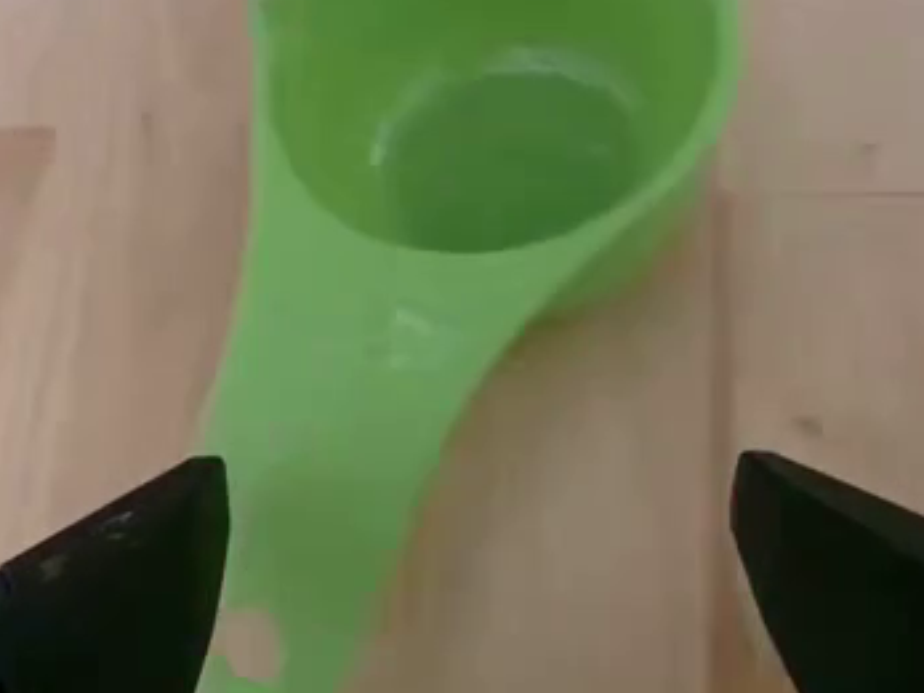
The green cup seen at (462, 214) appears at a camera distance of 0.16 m.
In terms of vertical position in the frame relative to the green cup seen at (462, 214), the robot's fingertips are further down.
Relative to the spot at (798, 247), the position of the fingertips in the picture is lower.
